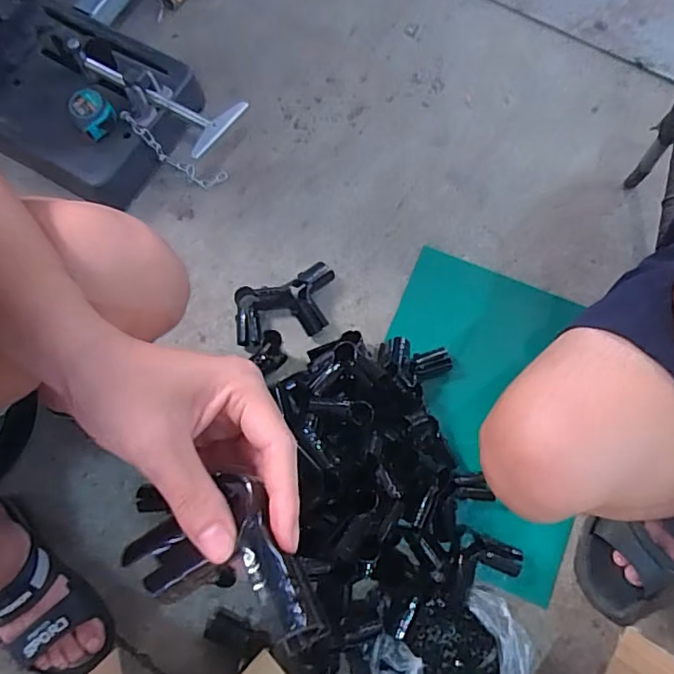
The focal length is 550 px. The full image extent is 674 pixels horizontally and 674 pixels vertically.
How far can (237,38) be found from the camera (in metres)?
0.946

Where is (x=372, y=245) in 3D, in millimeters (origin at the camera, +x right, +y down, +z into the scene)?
(54, -137, 828)

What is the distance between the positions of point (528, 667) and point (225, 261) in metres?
0.660

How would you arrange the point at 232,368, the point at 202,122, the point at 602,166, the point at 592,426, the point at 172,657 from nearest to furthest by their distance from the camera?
1. the point at 232,368
2. the point at 592,426
3. the point at 172,657
4. the point at 202,122
5. the point at 602,166

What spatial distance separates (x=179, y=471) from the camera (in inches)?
10.00

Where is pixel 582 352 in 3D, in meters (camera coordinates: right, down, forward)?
(0.188, 0.012, 0.423)

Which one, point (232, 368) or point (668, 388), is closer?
point (232, 368)

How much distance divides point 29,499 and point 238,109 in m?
0.600

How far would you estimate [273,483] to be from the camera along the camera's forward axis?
262 millimetres

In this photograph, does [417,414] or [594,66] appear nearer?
[417,414]

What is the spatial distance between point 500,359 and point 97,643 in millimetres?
632

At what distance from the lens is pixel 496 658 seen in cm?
66.0

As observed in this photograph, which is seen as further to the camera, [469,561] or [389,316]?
[389,316]

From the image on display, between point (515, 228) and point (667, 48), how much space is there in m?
0.430

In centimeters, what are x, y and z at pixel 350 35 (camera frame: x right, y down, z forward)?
(2.3, -51.1, 93.3)

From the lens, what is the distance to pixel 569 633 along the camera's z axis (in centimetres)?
68.3

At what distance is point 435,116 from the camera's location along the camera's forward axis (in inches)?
34.71

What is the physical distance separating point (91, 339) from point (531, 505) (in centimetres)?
32.7

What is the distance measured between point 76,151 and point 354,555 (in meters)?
0.694

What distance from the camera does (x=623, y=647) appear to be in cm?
59.5

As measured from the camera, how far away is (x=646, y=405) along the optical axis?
1.286 ft

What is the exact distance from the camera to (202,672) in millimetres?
683

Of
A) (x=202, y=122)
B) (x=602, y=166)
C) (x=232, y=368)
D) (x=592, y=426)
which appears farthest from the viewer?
(x=602, y=166)
